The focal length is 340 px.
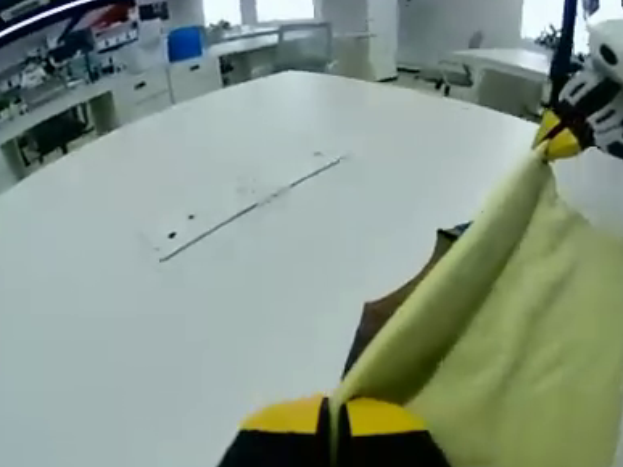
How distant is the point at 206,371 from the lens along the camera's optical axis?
214 millimetres

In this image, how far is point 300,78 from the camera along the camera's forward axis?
0.97m

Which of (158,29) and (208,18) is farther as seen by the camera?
(208,18)

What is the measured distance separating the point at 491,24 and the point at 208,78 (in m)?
3.86

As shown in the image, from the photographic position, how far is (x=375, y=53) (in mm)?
3941

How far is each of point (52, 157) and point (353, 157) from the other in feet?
10.70

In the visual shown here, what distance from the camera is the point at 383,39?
154.94 inches

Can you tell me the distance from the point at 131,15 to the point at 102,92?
5.03m

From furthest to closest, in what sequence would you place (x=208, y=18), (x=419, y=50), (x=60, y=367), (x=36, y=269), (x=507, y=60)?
(x=208, y=18), (x=419, y=50), (x=507, y=60), (x=36, y=269), (x=60, y=367)

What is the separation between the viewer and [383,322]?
0.766ft

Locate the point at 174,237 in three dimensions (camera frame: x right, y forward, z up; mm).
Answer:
(-146, 342, -3)

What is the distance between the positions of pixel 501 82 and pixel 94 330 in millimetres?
2646

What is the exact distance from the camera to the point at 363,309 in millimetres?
250

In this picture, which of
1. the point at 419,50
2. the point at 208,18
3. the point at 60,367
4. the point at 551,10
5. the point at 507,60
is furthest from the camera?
the point at 208,18

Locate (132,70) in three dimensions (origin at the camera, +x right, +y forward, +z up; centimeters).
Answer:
(-125.9, 195.3, 116.1)

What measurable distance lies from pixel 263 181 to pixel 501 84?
2381 mm

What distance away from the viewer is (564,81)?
0.65 meters

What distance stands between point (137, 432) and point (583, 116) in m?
0.46

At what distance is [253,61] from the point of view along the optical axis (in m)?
2.77

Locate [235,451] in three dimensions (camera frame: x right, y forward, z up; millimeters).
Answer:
(-21, 75, -57)

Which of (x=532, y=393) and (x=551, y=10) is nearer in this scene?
(x=532, y=393)

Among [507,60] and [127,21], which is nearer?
[507,60]

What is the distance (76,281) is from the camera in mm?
297
